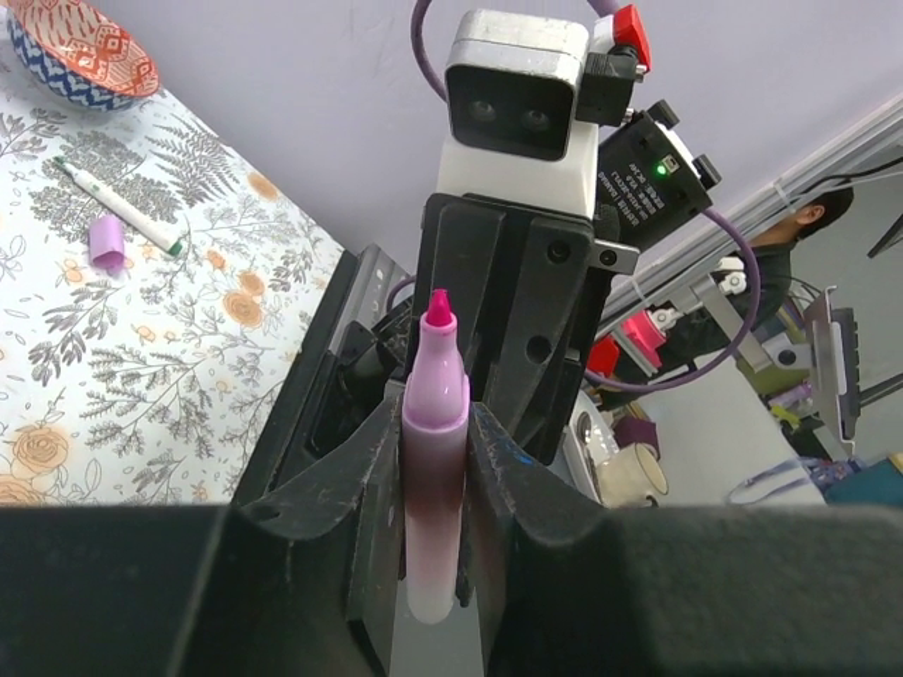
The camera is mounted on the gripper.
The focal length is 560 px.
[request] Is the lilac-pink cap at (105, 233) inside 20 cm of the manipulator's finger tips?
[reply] nope
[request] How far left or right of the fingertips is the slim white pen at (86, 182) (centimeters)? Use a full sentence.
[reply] Laterally, the slim white pen at (86, 182) lies away from the gripper tips by 28.5 cm left.
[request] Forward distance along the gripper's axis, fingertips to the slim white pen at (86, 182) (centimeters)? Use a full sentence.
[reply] The forward offset of the slim white pen at (86, 182) from the gripper's fingertips along the tool axis is 29.7 cm.
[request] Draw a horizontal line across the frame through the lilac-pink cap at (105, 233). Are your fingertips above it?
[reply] Nope.
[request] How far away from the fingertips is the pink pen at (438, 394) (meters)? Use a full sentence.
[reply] The gap from the gripper tips to the pink pen at (438, 394) is around 0.038 m.
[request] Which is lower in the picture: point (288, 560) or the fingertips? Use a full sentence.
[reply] Point (288, 560) is lower in the picture.
